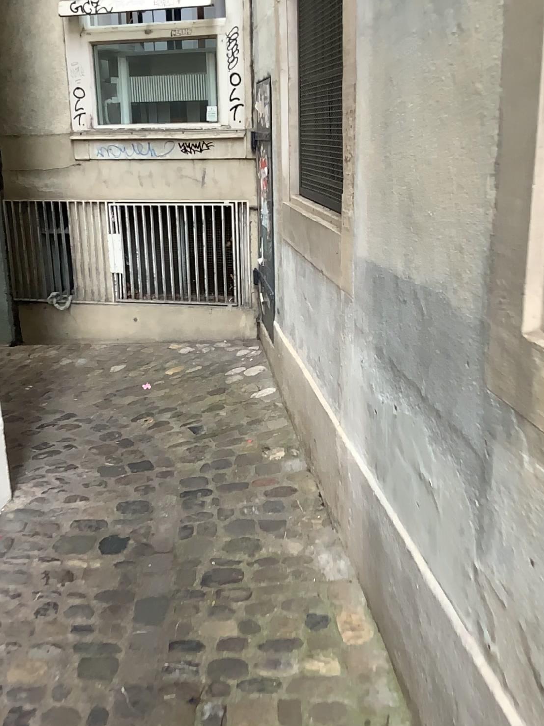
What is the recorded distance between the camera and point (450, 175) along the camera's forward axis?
1.39 meters

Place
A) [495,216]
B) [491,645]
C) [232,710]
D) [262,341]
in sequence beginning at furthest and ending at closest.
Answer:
[262,341], [232,710], [491,645], [495,216]

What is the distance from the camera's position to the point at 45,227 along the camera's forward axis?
4.70 m

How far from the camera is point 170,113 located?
450 cm

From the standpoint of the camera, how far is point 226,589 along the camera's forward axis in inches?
90.1

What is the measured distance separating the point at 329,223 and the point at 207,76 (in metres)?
2.22

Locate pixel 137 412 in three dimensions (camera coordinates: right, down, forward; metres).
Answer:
(-0.62, 0.23, 3.62)

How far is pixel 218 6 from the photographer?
3963mm

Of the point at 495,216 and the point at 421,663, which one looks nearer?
the point at 495,216

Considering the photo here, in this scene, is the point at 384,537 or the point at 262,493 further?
the point at 262,493

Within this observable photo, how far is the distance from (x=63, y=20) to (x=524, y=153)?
3.77 metres

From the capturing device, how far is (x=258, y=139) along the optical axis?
3830mm

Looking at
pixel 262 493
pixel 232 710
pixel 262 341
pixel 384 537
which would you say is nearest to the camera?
pixel 232 710

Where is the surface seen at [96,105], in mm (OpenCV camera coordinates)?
(-999, -1464, 4394)

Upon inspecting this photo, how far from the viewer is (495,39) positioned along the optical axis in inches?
46.5

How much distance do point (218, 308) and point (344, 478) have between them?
2.43m

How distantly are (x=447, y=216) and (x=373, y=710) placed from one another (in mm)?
1152

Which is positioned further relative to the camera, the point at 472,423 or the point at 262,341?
the point at 262,341

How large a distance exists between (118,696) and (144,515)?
0.83 metres

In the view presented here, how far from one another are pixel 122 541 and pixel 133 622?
1.35ft

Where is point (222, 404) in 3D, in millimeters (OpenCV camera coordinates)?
(-232, 194, 3643)

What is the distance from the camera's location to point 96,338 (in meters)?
4.73

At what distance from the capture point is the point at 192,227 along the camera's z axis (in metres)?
4.44
